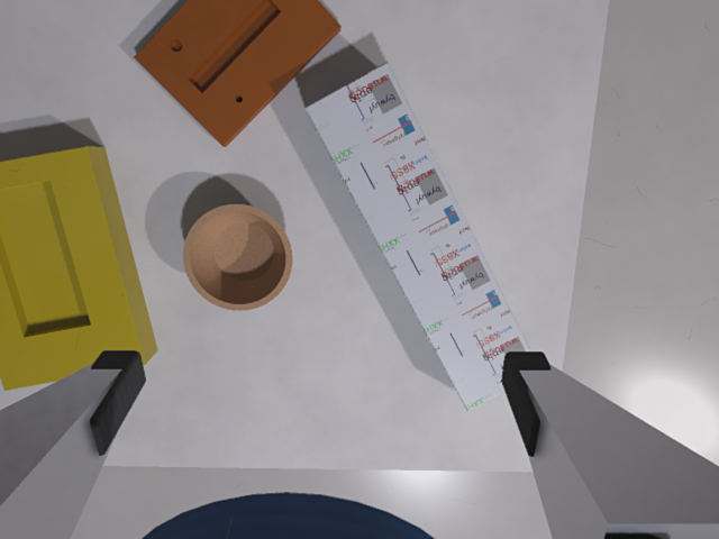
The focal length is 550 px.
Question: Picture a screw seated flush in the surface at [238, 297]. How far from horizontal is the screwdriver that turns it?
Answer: 19°

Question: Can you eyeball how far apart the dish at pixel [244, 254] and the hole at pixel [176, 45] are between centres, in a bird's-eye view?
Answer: 0.136 m

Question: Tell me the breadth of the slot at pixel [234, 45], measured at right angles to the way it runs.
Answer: 0.012 m

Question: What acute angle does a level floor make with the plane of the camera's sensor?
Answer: 11°

